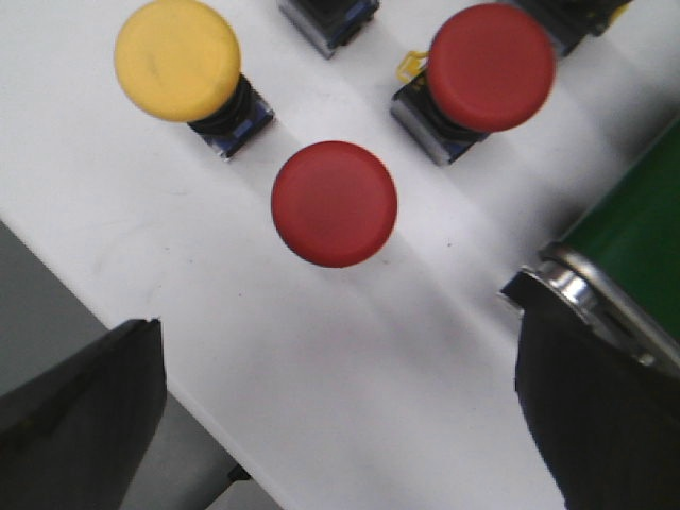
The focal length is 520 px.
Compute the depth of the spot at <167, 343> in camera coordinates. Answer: About 23.0 cm
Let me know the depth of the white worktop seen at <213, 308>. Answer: About 23.0 cm
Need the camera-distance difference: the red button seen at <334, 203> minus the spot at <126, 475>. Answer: About 6.0 cm
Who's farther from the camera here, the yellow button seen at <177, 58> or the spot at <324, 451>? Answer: The spot at <324, 451>
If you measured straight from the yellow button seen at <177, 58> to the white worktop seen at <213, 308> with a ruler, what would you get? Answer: About 11.2 cm
